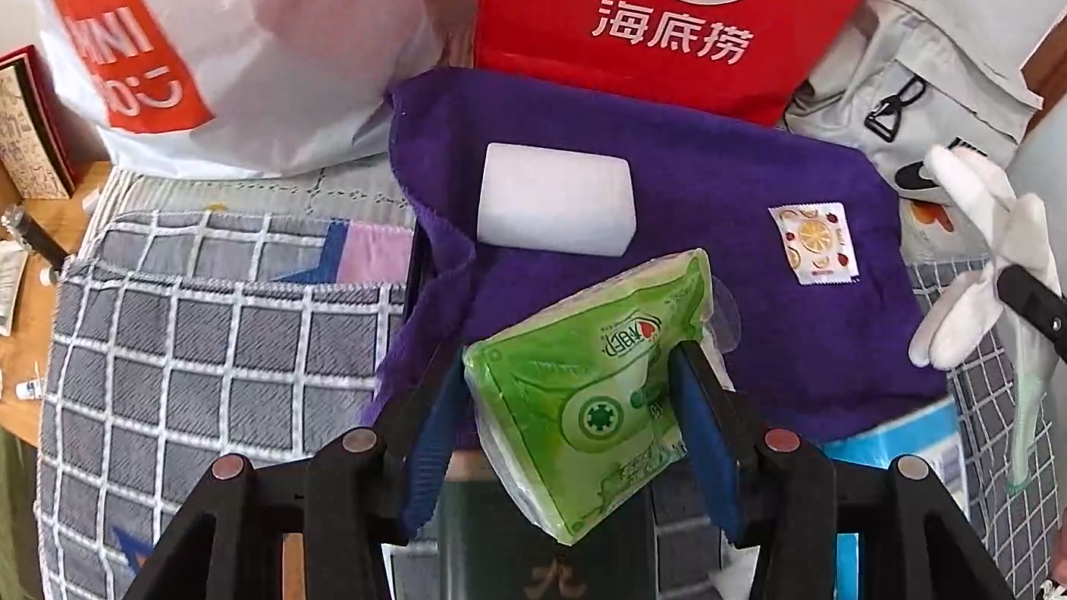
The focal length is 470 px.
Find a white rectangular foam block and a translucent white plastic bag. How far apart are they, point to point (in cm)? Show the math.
White rectangular foam block: at (541, 199), depth ≈ 23.8 cm
Translucent white plastic bag: at (233, 10), depth ≈ 11.9 cm
Offset across the image ≈ 12.1 cm
Depth offset = 23.8 − 11.9 = 11.9 cm
Total distance = √(offset across the image² + depth offset²) = √(12.1² + 11.9²) = 17.0 cm
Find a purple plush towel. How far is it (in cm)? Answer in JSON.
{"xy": [819, 360], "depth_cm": 26.1}
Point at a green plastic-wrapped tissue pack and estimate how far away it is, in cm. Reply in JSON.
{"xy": [570, 391], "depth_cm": 10.5}
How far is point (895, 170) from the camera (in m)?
0.338
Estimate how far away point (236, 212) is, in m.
0.223
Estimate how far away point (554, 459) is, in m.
0.101
